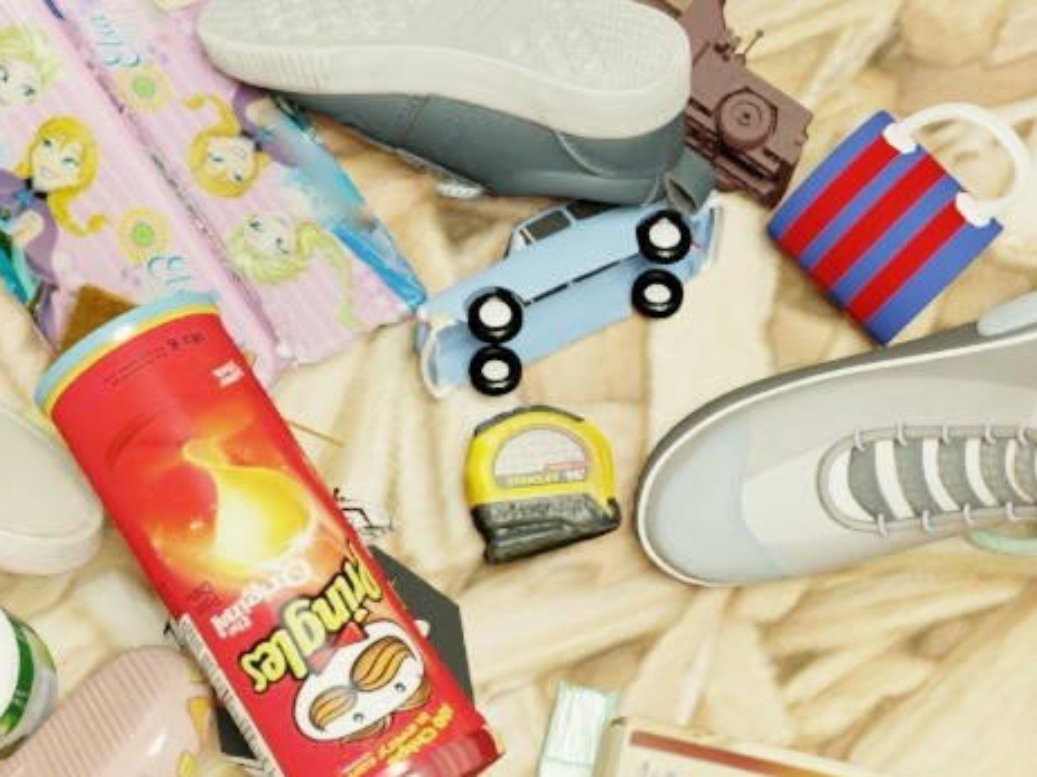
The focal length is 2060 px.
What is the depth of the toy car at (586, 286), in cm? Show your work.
Edges: (417, 352), (719, 210)
Physical size across the view: about 14.7 cm
Size in the image = sqrt((719 - 417)^2 + (352 - 210)^2) = 334 px
Distance = focal length * physical size / size in the image = 2060 * 14.7 / 334 = 90.7 cm
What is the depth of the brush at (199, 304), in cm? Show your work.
Edges: (38, 412), (342, 440)
Physical size across the view: about 12.7 cm
Size in the image = sqrt((342 - 38)^2 + (440 - 412)^2) = 305 px
Distance = focal length * physical size / size in the image = 2060 * 12.7 / 305 = 85.8 cm
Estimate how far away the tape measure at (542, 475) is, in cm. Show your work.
Edges: (465, 501), (612, 456)
Physical size across the view: about 6.7 cm
Size in the image = sqrt((612 - 465)^2 + (501 - 456)^2) = 154 px
Distance = focal length * physical size / size in the image = 2060 * 6.7 / 154 = 89.6 cm
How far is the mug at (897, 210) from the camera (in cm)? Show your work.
Edges: (821, 290), (998, 116)
Physical size across the view: about 10.9 cm
Size in the image = sqrt((998 - 821)^2 + (290 - 116)^2) = 248 px
Distance = focal length * physical size / size in the image = 2060 * 10.9 / 248 = 90.5 cm
